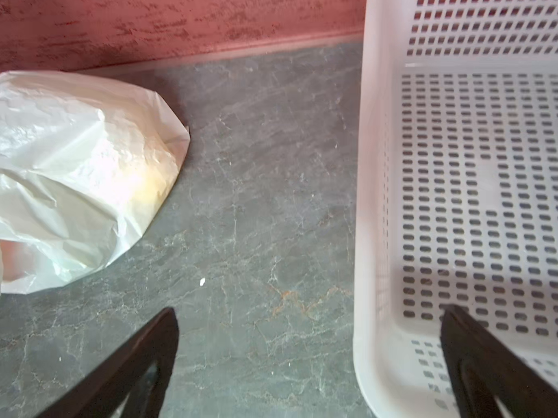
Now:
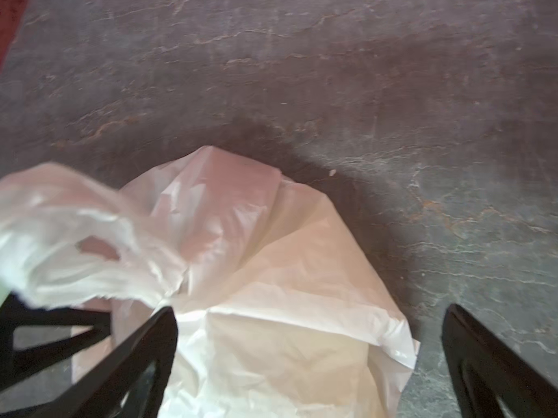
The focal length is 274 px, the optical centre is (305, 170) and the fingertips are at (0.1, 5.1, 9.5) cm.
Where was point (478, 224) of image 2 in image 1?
[326, 303]
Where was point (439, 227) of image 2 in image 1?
[297, 314]
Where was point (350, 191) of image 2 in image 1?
[220, 297]
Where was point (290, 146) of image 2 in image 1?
[160, 263]
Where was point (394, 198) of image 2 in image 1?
[258, 295]
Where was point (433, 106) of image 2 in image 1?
[281, 203]
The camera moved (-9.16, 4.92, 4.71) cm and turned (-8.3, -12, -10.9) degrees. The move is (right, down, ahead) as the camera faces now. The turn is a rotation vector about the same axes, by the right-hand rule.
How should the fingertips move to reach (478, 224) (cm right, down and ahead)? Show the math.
Match in image 1: (326, 303)
Lens distortion: small
Corrected for the turn = (326, 303) rotated by (8.3, 12, 10.9) degrees = (361, 267)
Shift in x = 361 - 478 = -117 px
Pixels from centre = 361 - 305 = 56 px
Depth = (focal length * move right - pixels from centre * move ahead) / shift = (274 * (-9.16) - 56 * 4.71) / (-117) = (-2509.84 - 263.76) / (-117) = -2773.6 / (-117) = 23.7 cm
Right of the camera: about 15.0 cm
Down from the camera: about 4.4 cm
Offset = (right, down, depth) - fingertips = (15.0, 4.4, 23.7) - (0.1, 5.1, 9.5) = (14.9, -0.7, 14.2) cm
Between the fingers? no
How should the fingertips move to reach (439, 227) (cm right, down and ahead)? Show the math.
Match in image 1: (297, 314)
Lens distortion: small
Corrected for the turn = (297, 314) rotated by (8.3, 12, 10.9) degrees = (331, 269)
Shift in x = 331 - 439 = -108 px
Pixels from centre = 331 - 305 = 26 px
Depth = (focal length * move right - pixels from centre * move ahead) / shift = (274 * (-9.16) - 26 * 4.71) / (-108) = (-2509.84 - 122.46) / (-108) = -2632.3 / (-108) = 24.4 cm
Right of the camera: about 11.9 cm
Down from the camera: about 4.8 cm
Offset = (right, down, depth) - fingertips = (11.9, 4.8, 24.4) - (0.1, 5.1, 9.5) = (11.8, -0.3, 14.9) cm
Between the fingers? no
